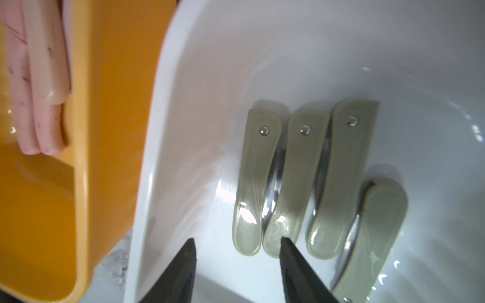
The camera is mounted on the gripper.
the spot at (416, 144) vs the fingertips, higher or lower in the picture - higher
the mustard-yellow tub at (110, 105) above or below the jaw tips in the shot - above
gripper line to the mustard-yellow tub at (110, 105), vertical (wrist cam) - up by 7 centimetres
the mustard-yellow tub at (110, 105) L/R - left
